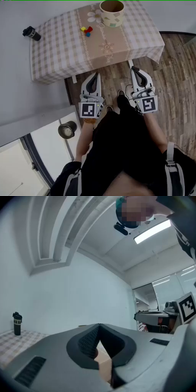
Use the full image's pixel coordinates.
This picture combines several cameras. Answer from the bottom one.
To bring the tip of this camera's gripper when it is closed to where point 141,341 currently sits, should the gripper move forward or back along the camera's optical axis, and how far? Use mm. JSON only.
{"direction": "back", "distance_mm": 70}

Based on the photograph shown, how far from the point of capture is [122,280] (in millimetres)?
2200

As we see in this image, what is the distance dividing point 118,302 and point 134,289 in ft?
5.767

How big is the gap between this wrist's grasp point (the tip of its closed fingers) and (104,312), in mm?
1100

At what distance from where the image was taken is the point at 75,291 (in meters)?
0.922

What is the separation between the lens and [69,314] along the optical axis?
763 mm

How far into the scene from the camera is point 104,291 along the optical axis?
4.474 feet

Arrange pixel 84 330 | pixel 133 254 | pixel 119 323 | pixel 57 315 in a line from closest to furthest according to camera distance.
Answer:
pixel 84 330, pixel 57 315, pixel 119 323, pixel 133 254

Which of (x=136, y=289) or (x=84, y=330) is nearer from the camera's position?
(x=84, y=330)

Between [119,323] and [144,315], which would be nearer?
[144,315]

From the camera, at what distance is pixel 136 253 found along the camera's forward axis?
6.074ft

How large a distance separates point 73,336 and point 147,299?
15.868ft

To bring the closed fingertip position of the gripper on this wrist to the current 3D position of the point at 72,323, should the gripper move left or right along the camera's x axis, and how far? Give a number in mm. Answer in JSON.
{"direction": "left", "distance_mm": 377}

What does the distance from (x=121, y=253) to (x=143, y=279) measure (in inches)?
59.50

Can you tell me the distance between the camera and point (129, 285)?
261.2 centimetres

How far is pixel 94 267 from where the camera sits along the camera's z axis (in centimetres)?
138.9

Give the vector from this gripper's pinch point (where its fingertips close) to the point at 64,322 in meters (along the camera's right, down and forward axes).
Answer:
(-0.474, 0.331, 0.577)

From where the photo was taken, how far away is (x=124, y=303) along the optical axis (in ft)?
5.841

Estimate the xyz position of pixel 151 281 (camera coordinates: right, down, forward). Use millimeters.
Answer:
(2223, -527, 1857)

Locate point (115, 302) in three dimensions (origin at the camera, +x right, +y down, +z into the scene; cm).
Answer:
(47.8, 22.3, 149.7)

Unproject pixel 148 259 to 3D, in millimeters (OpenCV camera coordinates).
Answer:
(2352, -1634, 1888)

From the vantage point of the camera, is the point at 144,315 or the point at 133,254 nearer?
the point at 144,315

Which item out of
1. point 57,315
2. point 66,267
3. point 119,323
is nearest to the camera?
point 57,315

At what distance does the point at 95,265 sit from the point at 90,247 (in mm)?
948

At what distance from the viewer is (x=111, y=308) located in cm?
131.8

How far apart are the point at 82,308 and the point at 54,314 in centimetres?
41.5

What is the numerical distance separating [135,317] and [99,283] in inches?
48.27
